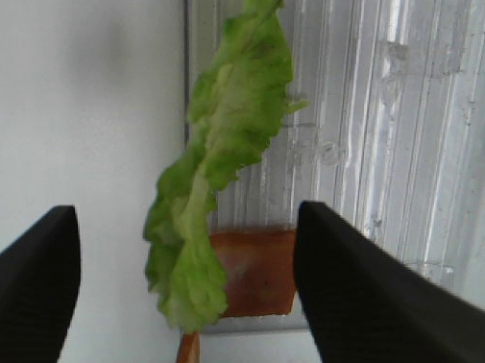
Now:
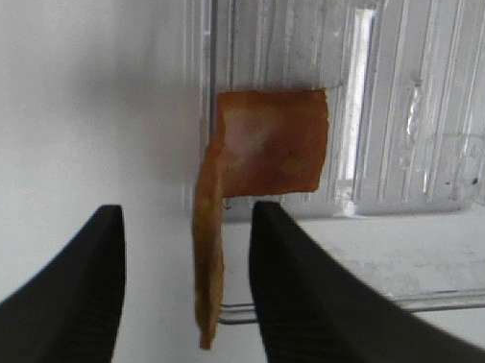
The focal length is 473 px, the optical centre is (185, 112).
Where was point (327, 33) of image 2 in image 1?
[296, 184]
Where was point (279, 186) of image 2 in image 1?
[257, 310]
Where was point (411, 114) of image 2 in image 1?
hidden
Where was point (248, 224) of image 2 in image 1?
[232, 335]
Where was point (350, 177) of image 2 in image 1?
hidden
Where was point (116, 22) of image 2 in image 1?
[117, 180]
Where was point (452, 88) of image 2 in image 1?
[409, 227]
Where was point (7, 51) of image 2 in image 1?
[28, 204]
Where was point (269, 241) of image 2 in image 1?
on the gripper
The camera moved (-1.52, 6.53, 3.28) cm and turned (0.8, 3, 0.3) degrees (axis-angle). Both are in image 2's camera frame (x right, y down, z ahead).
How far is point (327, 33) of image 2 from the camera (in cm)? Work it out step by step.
In image 1: (296, 184)
Lens distortion: small
With the camera's turn undone = (296, 184) rotated by (-0.8, -3, -0.3) degrees = (271, 189)
Parallax in y = 189 - 33 = 156 px
Pixels from centre = 189 - 112 = 77 px
Depth = (focal length * move down - pixels from centre * move ahead) / parallax = (473 * 6.53 - 77 * 3.28) / 156 = (3088.69 - 252.56) / 156 = 2836.13 / 156 = 18.2 cm
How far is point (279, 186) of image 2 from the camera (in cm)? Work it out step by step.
In image 1: (257, 310)
Lens distortion: small
With the camera's turn undone = (257, 310) rotated by (-0.8, -3, -0.3) degrees = (233, 316)
Parallax in y = 316 - 186 = 130 px
Pixels from centre = 316 - 112 = 204 px
Depth = (focal length * move down - pixels from centre * move ahead) / parallax = (473 * 6.53 - 204 * 3.28) / 130 = (3088.69 - 669.12) / 130 = 2419.57 / 130 = 18.6 cm
